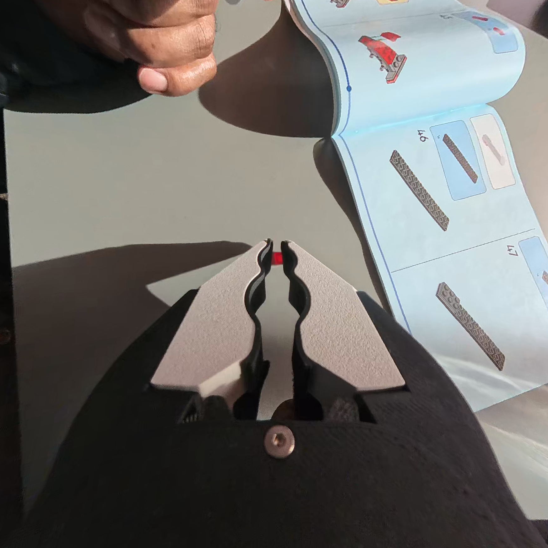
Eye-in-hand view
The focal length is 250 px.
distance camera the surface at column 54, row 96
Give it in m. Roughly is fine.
0.17 m

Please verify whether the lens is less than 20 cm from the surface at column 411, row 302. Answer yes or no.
Yes

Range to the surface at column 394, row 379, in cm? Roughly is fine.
7 cm

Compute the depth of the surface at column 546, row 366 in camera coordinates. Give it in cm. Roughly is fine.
16 cm

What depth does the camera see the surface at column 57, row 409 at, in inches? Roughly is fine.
6 in

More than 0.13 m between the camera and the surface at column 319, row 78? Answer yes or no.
Yes

